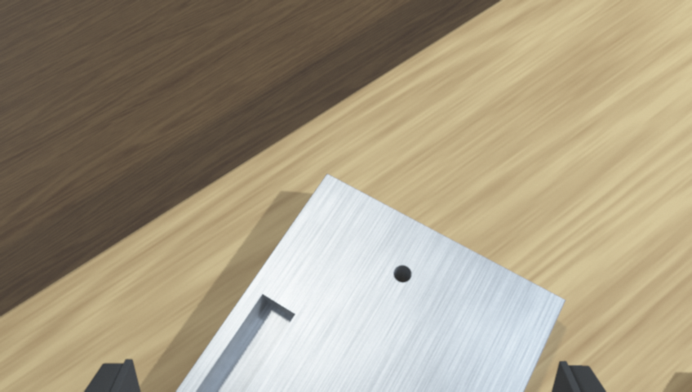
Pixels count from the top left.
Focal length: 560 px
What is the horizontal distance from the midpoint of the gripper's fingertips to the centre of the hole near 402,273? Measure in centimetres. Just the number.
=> 6.2
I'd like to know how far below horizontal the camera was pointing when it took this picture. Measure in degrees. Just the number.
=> 65
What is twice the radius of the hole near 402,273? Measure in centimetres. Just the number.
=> 0.8
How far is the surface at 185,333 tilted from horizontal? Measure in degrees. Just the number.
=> 0
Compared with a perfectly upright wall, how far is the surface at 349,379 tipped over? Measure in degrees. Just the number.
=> 90
